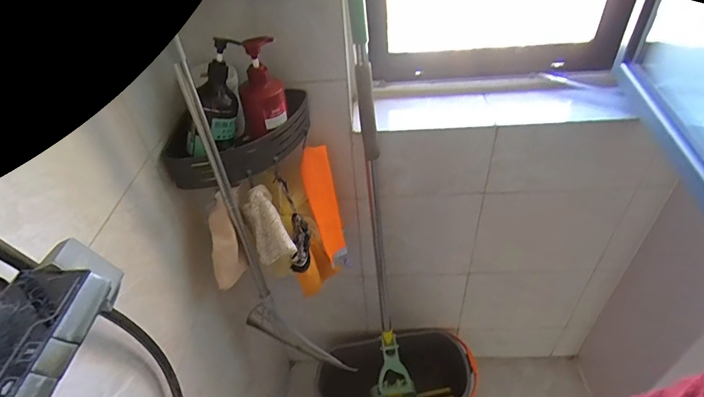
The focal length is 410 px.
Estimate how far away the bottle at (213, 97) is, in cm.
64.2
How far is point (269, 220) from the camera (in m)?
0.731
